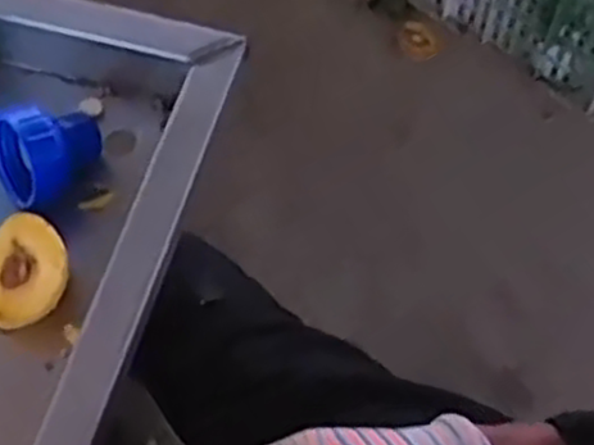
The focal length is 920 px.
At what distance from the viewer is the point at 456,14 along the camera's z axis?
122.4 centimetres

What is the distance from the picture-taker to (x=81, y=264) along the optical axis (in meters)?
0.58

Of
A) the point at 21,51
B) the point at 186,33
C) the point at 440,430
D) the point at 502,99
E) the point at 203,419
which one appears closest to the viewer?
the point at 440,430

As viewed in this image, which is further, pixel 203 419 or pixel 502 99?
pixel 502 99

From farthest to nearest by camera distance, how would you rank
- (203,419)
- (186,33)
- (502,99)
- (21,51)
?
(502,99)
(203,419)
(21,51)
(186,33)

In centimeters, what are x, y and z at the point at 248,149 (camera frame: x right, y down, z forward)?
(-7.2, -10.9, 137.1)

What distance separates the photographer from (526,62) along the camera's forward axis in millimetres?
1198

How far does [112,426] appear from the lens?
3.090ft

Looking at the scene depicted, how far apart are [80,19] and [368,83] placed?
0.78 m

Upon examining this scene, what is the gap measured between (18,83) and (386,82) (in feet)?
2.45

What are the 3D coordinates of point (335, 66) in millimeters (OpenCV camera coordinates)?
(56, -228, 1327)

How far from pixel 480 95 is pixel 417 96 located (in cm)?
9.3

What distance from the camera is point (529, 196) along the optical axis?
1.23 m

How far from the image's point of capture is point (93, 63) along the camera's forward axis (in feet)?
2.01

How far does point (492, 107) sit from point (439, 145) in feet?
0.32

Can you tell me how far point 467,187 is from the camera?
4.215 feet

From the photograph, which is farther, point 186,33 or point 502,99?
point 502,99

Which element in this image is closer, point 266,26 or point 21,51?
point 21,51

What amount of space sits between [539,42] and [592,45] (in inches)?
2.95

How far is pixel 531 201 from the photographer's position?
1232mm

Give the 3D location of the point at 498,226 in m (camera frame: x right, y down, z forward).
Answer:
(0.283, 0.006, 1.269)

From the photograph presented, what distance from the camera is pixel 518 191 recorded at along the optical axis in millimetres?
1241

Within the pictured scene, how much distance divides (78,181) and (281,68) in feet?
2.65
